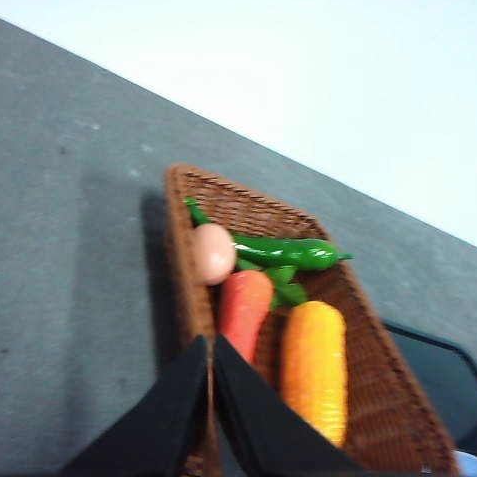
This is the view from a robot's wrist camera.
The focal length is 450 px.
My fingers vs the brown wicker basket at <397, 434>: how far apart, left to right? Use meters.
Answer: 0.136 m right
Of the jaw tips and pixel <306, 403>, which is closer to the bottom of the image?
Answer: pixel <306, 403>
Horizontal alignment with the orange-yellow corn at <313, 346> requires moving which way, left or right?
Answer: right
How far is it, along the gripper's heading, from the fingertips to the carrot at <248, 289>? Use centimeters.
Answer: 21.5 cm
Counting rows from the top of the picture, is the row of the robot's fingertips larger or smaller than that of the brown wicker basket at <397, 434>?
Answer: smaller
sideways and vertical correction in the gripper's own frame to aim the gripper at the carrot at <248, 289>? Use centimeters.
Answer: 2.9 cm right; 9.2 cm down
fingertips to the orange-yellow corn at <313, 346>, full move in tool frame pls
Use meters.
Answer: 0.075 m right; 0.123 m down; 0.184 m forward
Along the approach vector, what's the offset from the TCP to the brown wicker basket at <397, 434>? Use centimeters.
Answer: 15.7 cm
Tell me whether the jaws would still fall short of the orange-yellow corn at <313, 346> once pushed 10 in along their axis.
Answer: no
